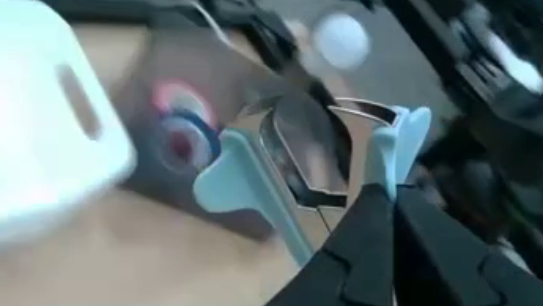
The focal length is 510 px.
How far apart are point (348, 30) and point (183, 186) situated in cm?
24.6

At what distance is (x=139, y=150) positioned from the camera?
392 millimetres

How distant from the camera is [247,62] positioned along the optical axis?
1.954ft

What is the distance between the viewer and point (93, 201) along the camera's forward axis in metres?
0.393

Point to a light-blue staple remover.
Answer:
(304, 164)

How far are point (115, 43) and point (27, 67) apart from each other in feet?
0.503

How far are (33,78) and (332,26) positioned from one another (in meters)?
0.296

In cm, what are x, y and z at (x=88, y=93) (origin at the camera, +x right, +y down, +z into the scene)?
(-11.5, -3.8, 34.0)

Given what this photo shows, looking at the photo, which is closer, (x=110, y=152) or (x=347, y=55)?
(x=110, y=152)

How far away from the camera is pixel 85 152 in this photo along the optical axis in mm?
328

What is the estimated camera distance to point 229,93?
568mm

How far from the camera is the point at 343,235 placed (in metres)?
0.081

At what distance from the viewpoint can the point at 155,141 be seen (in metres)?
0.396

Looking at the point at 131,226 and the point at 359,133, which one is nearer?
the point at 359,133

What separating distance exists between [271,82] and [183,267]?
0.245 meters

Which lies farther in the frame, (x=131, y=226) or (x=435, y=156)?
(x=435, y=156)

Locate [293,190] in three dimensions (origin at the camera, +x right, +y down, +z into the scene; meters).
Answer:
(0.006, 0.009, 0.127)

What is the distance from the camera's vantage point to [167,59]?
1.716ft
